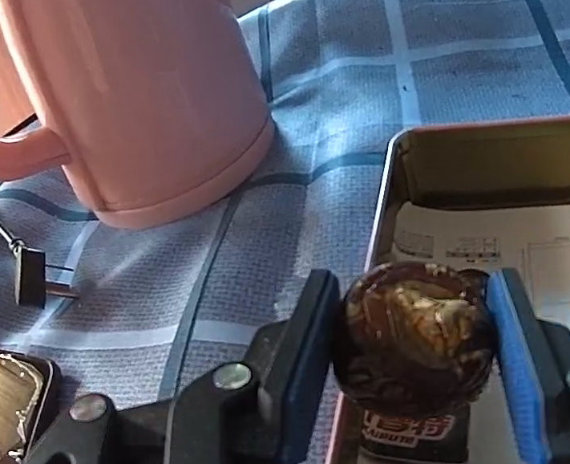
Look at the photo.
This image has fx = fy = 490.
[INFO] the point at (86, 260) range from camera (m): 0.27
[INFO] the point at (50, 180) depth (from camera) (m): 0.32
[INFO] less depth (the point at (360, 286) vs the point at (315, 44)): point at (360, 286)
[INFO] camera-to-point at (406, 192) distance (m): 0.20
[INFO] Euclidean distance the point at (315, 44) to the point at (38, 170) (m): 0.21
[INFO] the point at (38, 170) depth from viewpoint (m): 0.25
